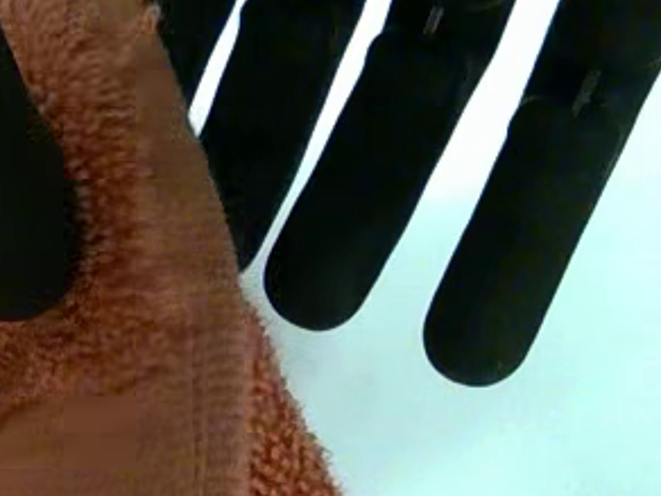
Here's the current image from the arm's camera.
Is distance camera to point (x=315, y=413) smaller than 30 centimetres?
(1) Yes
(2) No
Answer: 1
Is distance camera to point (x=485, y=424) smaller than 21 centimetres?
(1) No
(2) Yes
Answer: 1
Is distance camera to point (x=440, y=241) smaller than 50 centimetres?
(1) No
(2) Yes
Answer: 2
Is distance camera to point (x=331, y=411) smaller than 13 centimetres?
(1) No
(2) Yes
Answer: 1
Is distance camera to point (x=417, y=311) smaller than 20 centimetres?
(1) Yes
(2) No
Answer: 2
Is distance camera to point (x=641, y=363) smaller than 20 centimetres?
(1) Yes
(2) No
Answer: 2
